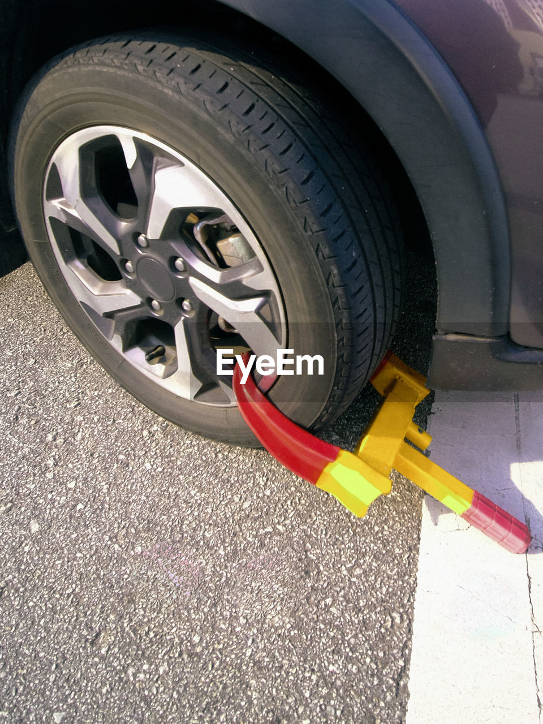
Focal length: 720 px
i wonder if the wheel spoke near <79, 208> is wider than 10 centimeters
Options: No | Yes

No

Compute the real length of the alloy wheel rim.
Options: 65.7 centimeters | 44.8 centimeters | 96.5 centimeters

44.8 centimeters

